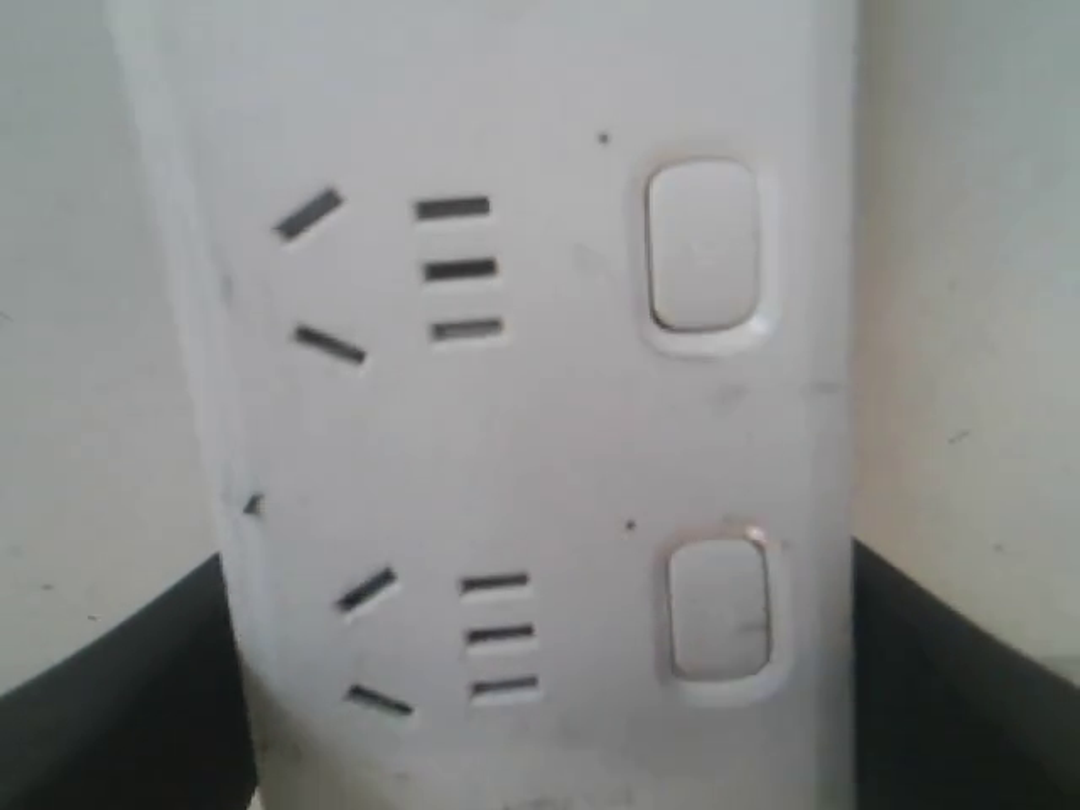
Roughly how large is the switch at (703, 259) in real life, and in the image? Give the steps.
Real size ≈ 1.5 cm
Endpoints: (703, 161), (703, 329)
Size in pixels = 329 − 161 = 168 px
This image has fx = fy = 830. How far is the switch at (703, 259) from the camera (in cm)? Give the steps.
Distance from the camera = focal length × real size / size in pixels = 830 × 1.5 / 168 = 7.4 cm
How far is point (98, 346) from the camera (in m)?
0.15
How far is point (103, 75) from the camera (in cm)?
12.9
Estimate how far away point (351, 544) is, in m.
0.08
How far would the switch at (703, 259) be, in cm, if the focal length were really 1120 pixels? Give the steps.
Distance from the camera = focal length × real size / size in pixels = 1120 × 1.5 / 168 = 10.0 cm
